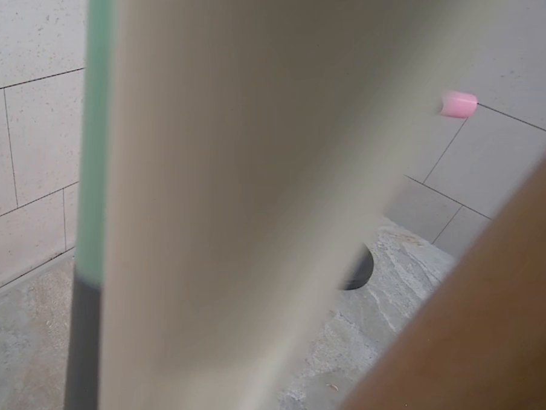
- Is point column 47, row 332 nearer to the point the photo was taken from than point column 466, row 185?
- Yes
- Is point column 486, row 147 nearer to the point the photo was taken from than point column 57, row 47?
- No
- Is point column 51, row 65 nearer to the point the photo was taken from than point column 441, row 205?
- Yes
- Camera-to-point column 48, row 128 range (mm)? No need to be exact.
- About 359 mm
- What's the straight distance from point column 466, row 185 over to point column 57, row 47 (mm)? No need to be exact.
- About 593 mm
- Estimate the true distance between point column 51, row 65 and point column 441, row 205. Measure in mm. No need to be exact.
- About 599 mm
